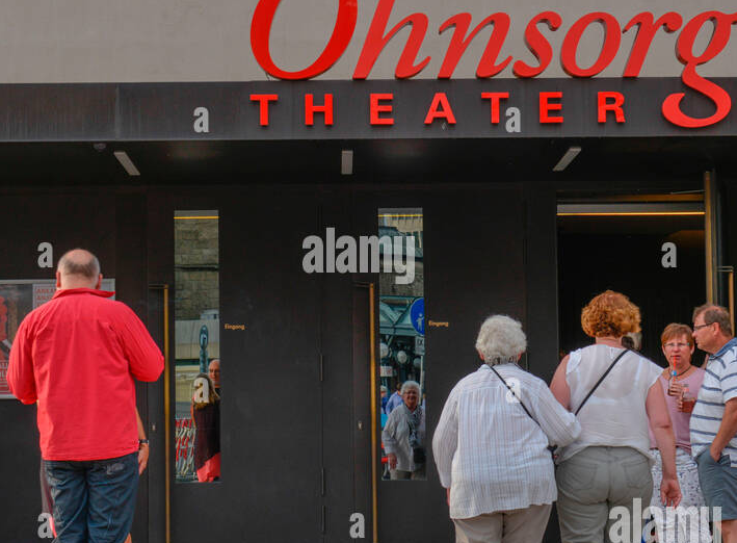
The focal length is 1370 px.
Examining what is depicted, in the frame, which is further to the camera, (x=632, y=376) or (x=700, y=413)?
(x=700, y=413)

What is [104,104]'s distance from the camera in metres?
9.40

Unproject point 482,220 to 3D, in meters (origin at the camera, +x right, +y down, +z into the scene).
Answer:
(0.94, -0.42, 11.33)

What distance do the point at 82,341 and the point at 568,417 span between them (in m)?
2.44

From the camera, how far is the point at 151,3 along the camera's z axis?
1093 centimetres

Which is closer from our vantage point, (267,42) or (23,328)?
(23,328)

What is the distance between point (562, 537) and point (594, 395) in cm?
74

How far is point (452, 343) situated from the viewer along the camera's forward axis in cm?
1121

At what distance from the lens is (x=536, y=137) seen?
31.6ft

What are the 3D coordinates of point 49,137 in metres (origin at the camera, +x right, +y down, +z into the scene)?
(-2.18, -0.91, 9.41)

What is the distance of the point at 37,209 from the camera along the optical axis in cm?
1122

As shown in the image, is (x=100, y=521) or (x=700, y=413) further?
(x=700, y=413)

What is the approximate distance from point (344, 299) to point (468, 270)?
1.04 m

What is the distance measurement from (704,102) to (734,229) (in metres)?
2.07

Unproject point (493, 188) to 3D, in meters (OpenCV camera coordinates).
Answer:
(1.03, -0.68, 11.36)

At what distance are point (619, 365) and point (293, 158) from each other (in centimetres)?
395

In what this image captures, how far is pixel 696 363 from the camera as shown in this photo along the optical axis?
39.6 ft

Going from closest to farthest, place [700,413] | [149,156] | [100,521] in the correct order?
[100,521] < [700,413] < [149,156]

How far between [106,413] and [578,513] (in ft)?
7.96

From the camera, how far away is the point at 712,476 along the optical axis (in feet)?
26.7

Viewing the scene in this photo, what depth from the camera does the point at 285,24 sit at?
1087cm

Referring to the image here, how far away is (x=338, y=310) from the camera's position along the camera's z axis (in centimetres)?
1121

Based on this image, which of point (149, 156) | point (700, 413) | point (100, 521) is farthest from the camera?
point (149, 156)
